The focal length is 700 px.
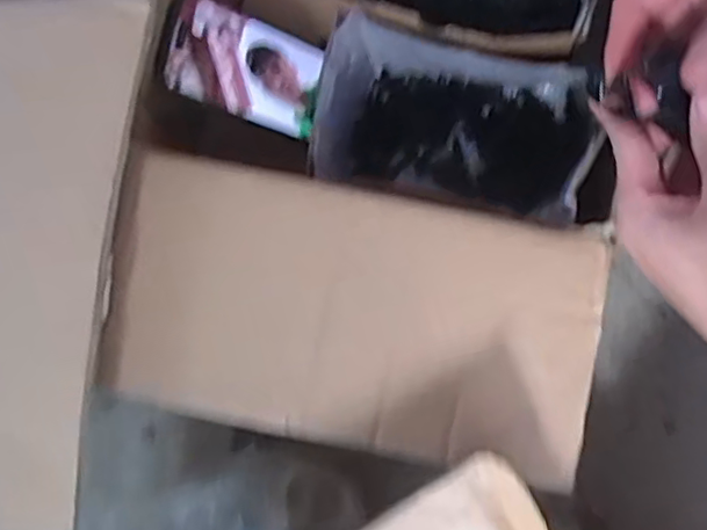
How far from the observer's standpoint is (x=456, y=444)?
38.5 centimetres

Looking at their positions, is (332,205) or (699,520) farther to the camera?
(699,520)

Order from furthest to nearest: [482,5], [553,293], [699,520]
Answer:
[482,5]
[699,520]
[553,293]

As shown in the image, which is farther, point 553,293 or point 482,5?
point 482,5

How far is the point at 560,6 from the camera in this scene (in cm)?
51.2

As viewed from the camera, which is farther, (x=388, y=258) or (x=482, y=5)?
(x=482, y=5)

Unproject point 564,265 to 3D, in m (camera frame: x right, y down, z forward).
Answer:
(0.118, 0.000, 0.378)

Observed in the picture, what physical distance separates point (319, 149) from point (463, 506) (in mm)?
241

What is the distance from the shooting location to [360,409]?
0.391 m

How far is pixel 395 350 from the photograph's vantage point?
1.274 ft

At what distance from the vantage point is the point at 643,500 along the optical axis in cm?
48.9

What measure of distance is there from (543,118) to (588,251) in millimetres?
176

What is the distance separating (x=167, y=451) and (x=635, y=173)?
1.188 feet

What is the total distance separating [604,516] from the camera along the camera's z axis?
48.7 cm

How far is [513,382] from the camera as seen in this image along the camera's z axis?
38.4cm

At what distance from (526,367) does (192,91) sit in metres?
0.278

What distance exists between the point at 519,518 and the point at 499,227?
0.151 m

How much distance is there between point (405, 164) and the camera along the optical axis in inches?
21.03

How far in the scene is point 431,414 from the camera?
0.388 m

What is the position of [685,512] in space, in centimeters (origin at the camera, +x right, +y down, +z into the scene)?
(23.4, 17.4, 48.3)

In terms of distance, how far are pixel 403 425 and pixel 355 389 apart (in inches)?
1.28

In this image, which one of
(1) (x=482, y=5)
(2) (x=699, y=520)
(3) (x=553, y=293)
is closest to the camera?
(3) (x=553, y=293)

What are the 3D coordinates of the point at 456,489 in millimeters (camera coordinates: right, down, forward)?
(48, 101, 322)
